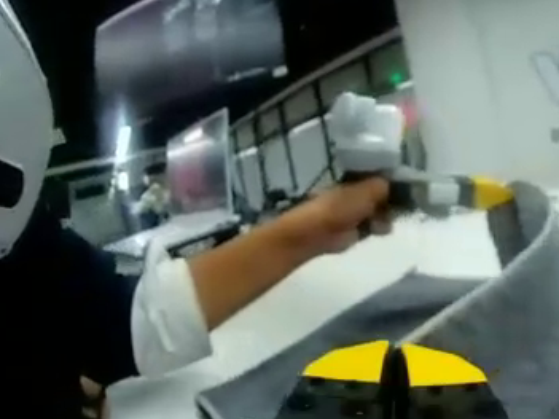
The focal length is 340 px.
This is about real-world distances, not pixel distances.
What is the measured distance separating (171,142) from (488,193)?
0.90 meters

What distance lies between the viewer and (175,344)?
11.81 inches

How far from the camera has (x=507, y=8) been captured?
6.515 ft

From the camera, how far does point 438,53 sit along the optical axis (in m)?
2.49

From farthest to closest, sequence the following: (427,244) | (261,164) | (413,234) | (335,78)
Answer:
1. (261,164)
2. (335,78)
3. (413,234)
4. (427,244)

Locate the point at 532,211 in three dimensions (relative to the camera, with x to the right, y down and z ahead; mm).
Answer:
(238, 5, 256)

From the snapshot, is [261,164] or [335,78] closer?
[335,78]

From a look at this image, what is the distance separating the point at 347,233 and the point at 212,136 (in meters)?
0.55

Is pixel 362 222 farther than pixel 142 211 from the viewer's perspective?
No

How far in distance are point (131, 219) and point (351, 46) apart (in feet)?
13.16

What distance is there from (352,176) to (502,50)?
2.81 meters

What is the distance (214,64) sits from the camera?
0.76 metres

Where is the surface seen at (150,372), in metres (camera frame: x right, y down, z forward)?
(-0.141, 0.159, 0.297)

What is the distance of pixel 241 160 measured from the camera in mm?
6779

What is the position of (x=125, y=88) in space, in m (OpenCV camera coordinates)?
(-0.462, -0.320, 0.849)

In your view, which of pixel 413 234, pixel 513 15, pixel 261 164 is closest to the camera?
pixel 413 234

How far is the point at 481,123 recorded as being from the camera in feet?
7.64

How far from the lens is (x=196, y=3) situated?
0.74m

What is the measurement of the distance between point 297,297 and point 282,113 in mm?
5278

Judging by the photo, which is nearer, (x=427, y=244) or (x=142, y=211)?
(x=427, y=244)

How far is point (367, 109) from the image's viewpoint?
309 millimetres

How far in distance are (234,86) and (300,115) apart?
463.8 cm

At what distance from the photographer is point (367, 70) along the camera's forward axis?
155.43 inches
